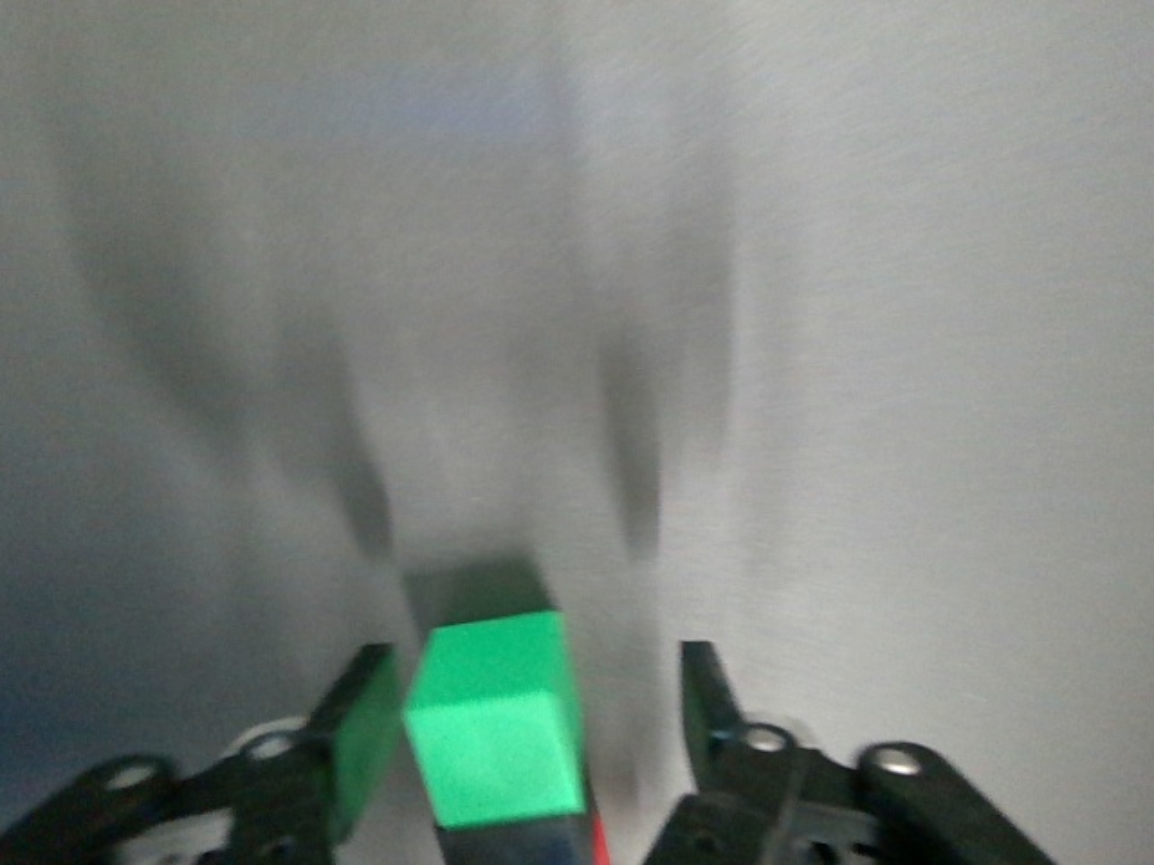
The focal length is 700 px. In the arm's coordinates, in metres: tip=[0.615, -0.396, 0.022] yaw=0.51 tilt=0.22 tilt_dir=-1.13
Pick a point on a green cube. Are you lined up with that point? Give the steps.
Green cube: at (489, 721)
Spot straight below the gripper: (538, 704)
Error right in the image ≈ -0.008 m
Error up in the image ≈ 0.012 m, after correcting for the viewing angle (in raw pixels, the point is below the landing spot)
Image right, in the arm's axes = (cos(yaw), sin(yaw)) = (cos(0.51), sin(0.51)) = (0.873, 0.488)
Image up, in the arm's axes = (-sin(yaw), cos(yaw)) = (-0.488, 0.873)
Move = error right × image right + error up × image up = -0.008 × (0.873, 0.488) + 0.012 × (-0.488, 0.873) = (-0.013, 0.007) m
Goal = tip + move = (0.615, -0.396) + (-0.013, 0.007) = (0.602, -0.389) m
Length of the move = √((-0.013)² + 0.007²) = 0.015 m
Lined up (within 0.02 m)? 0.015 < 0.02, so yes
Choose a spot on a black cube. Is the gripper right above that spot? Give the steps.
Black cube: at (522, 840)
Spot straight below the gripper: (538, 704)
Error right in the image ≈ -0.002 m
Error up in the image ≈ -0.018 m
Image right, in the arm's axes = (cos(yaw), sin(yaw)) = (cos(0.51), sin(0.51)) = (0.873, 0.488)
Image up, in the arm's axes = (-sin(yaw), cos(yaw)) = (-0.488, 0.873)
Move = error right × image right + error up × image up = -0.002 × (0.873, 0.488) + (-0.018) × (-0.488, 0.873) = (0.007, -0.017) m
Goal = tip + move = (0.615, -0.396) + (0.007, -0.017) = (0.622, -0.413) m
Length of the move = √(0.007² + (-0.017)²) = 0.018 m
Lined up (within 0.02 m)? 0.018 < 0.02, so yes
